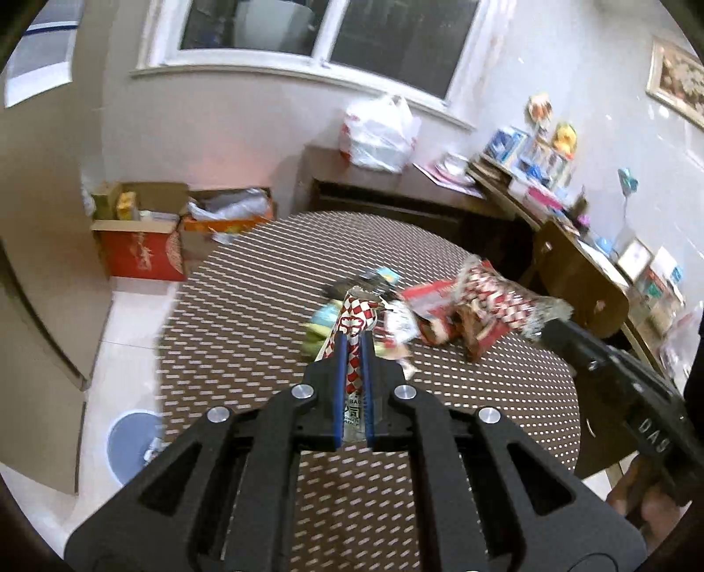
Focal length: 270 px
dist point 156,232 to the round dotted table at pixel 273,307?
Roughly 38.7 in
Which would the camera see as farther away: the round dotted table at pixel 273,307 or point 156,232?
Point 156,232
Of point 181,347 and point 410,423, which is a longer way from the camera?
Point 181,347
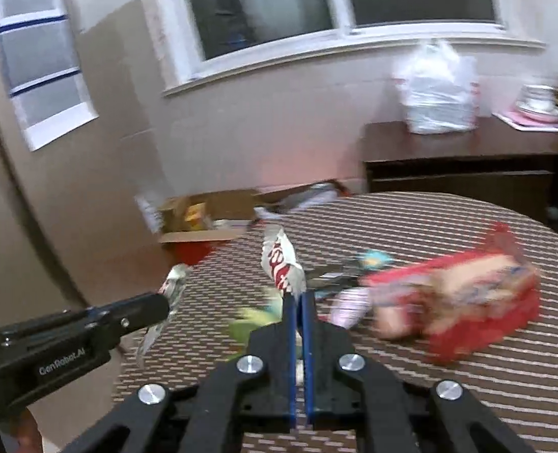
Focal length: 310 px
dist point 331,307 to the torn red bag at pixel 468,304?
Roughly 5.7 in
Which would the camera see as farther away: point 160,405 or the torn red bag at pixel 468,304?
The torn red bag at pixel 468,304
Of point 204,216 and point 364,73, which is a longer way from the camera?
Point 204,216
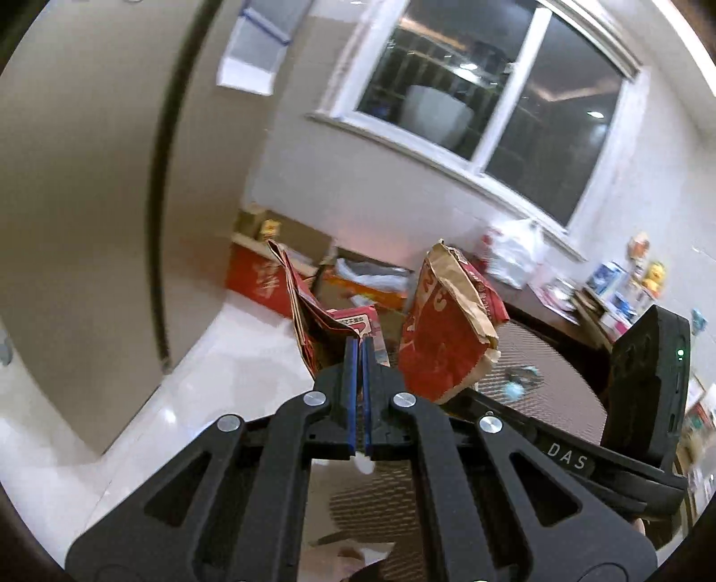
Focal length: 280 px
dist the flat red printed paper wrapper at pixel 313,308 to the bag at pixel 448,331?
Roughly 3.2 in
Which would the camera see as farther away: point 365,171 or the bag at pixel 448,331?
Point 365,171
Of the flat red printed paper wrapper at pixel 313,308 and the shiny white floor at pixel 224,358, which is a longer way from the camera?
The shiny white floor
